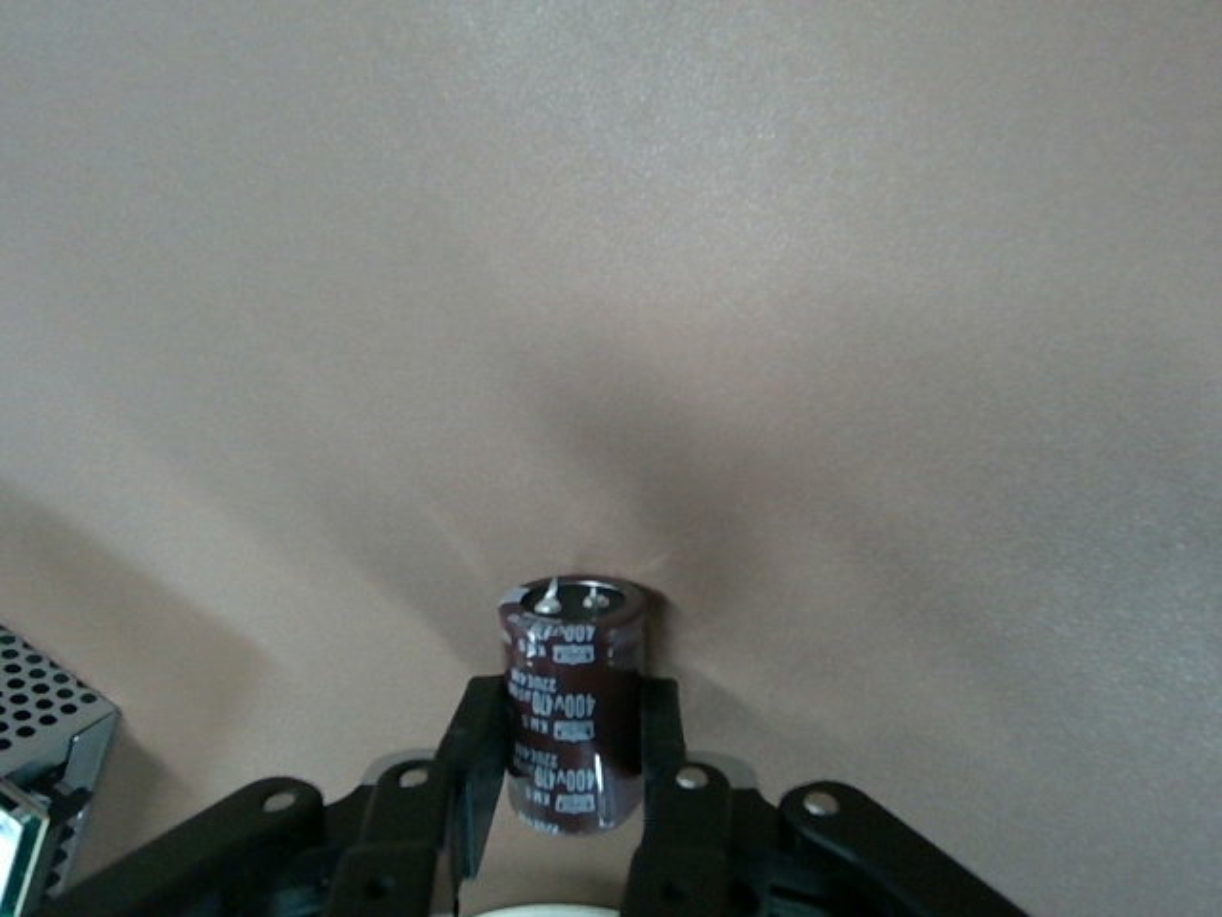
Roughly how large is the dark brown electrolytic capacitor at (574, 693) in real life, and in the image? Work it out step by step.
Real size ≈ 5.2 cm
Edge pixels: (574, 575), (574, 833)
Size in pixels = 833 - 575 = 258 px
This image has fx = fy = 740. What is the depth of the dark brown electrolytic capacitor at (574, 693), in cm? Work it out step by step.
Depth = focal length · real size / size in pixels = 740 · 5.2 / 258 = 14.9 cm
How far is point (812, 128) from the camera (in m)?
0.136
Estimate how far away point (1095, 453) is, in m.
0.136
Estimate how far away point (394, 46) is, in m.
0.153
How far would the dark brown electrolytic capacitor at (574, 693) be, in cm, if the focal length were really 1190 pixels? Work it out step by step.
Depth = focal length · real size / size in pixels = 1190 · 5.2 / 258 = 24.0 cm
